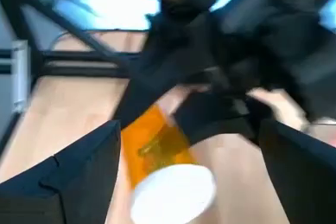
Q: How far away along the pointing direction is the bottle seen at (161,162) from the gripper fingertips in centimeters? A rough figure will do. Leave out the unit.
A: 3
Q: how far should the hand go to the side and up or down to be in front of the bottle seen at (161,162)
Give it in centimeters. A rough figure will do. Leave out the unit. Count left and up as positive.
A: 1, -4
